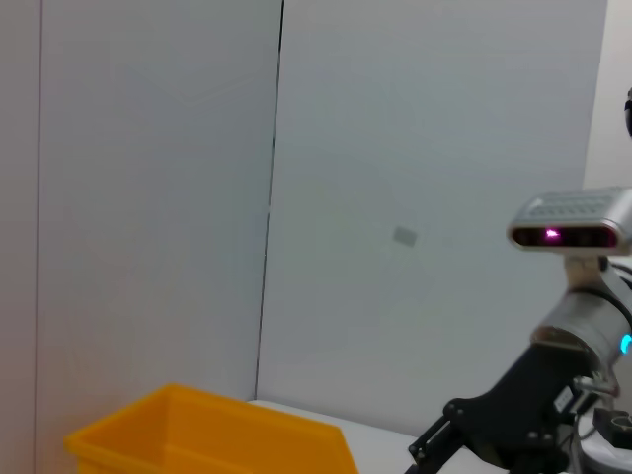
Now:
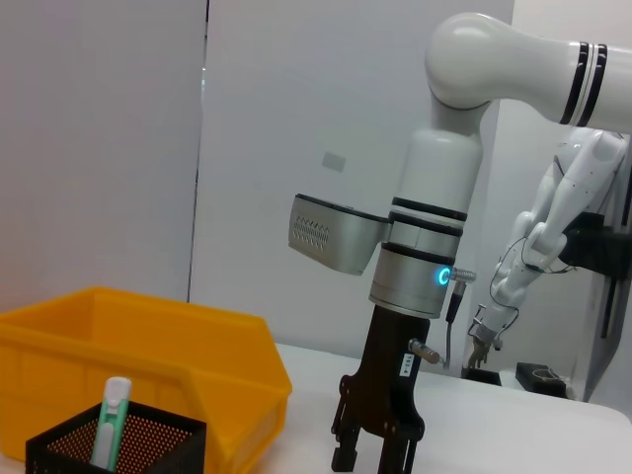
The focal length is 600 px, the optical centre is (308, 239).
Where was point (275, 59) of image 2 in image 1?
[344, 134]
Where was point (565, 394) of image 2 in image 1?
out of view
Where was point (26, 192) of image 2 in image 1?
[106, 294]
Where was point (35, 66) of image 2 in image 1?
[115, 173]
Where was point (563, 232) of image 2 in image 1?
out of view
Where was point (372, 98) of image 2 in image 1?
[445, 172]
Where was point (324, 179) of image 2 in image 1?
[395, 253]
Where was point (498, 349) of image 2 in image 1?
hidden
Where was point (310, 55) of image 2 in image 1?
[380, 130]
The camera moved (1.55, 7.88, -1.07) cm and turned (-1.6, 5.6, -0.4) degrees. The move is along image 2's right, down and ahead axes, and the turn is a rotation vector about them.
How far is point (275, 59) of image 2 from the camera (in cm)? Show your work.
Match in image 1: (344, 134)
Lens distortion: small
With the camera's turn undone = (344, 134) rotated by (1.6, -5.6, 0.4) degrees = (286, 117)
Disparity in y = 117 - 59 = 58 px
Pixels from centre = 117 - 239 = -122 px
Depth = (focal length * move down - pixels from centre * move ahead) / disparity = (600 * 7.88 - (-122) * (-1.07)) / 58 = (4728 - 130.54) / 58 = 4597.46 / 58 = 79.3 cm
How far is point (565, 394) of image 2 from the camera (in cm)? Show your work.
Match in image 1: out of view, so can't triangulate
Estimated depth: about 201.5 cm
